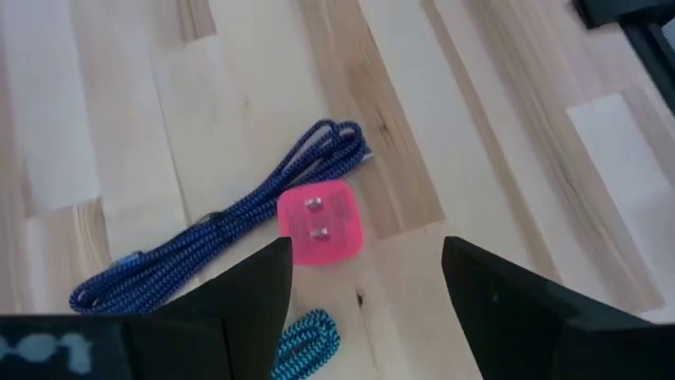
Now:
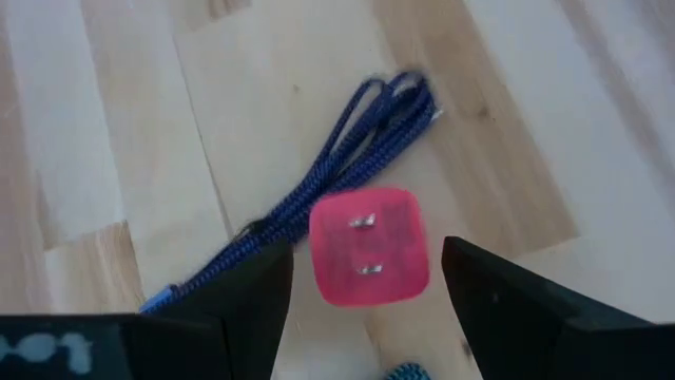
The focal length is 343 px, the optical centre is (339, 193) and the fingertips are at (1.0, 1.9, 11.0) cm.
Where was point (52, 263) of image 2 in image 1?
[31, 229]
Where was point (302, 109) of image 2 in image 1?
[253, 121]
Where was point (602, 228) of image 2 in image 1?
[461, 214]
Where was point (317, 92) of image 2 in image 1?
[266, 108]
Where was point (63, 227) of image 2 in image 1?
[43, 200]
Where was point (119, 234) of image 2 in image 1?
[93, 208]
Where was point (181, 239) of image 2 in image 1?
[147, 215]
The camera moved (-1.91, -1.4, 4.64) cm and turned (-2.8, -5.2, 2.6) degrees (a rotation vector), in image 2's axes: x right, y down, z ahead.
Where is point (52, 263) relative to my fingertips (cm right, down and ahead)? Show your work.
In image 1: (31, 229)
Lens distortion: small
With the camera's turn undone = (31, 229) rotated by (2.8, 5.2, -2.6) degrees = (86, 222)
Parallax in y = 222 − 263 = -41 px
Pixels from centre = 222 − 193 = 29 px
Depth = (focal length × move down − pixels from centre × move ahead) / parallax = (343 × (-1.4) − 29 × 4.64) / (-41) = (-480.2 − 134.56) / (-41) = -614.76 / (-41) = 15.0 cm
Right of the camera ≈ -12.8 cm
Down from the camera ≈ 3.1 cm
Offset = (right, down, depth) − fingertips = (-12.8, 3.1, 15.0) − (1.0, 1.9, 11.0) = (-13.8, 1.2, 4.0) cm
Would closing now pinch that exact spot? no
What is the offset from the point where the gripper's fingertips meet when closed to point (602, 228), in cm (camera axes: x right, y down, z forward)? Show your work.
In image 1: (461, 214)
Lens distortion: small
With the camera's turn undone = (461, 214) rotated by (2.8, 5.2, -2.6) degrees = (498, 191)
Parallax in x = 498 − 602 = -104 px
Pixels from centre = 498 − 339 = 159 px
Depth = (focal length × move right − pixels from centre × move ahead) / parallax = (343 × (-1.91) − 159 × 4.64) / (-104) = (-655.13 − 737.76) / (-104) = -1392.89 / (-104) = 13.4 cm
Right of the camera = (x − centre x) × depth / focal length = (602 − 339) × 13.4 / 343 = 10.3 cm
Down from the camera = (y − centre y) × depth / focal length = (228 − 193) × 13.4 / 343 = 1.4 cm
Offset = (right, down, depth) − fingertips = (10.3, 1.4, 13.4) − (1.0, 1.9, 11.0) = (9.3, -0.5, 2.4) cm
Would closing now pinch that exact spot? no
